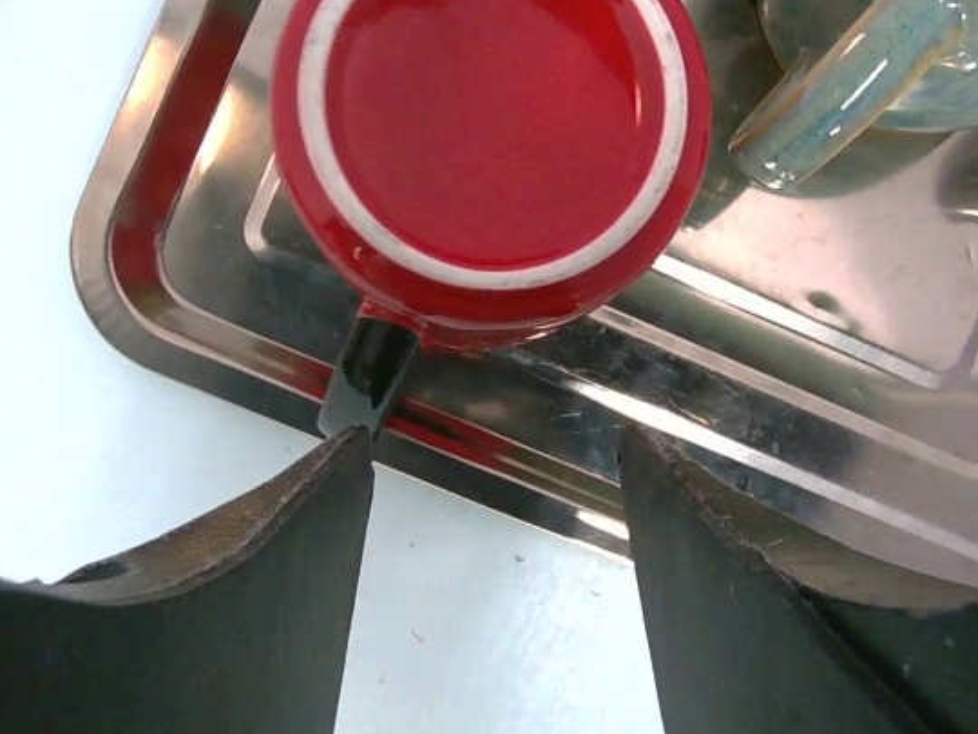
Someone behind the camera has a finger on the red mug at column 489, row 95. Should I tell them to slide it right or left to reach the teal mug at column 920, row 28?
right

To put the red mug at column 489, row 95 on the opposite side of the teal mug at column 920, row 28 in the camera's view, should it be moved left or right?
right

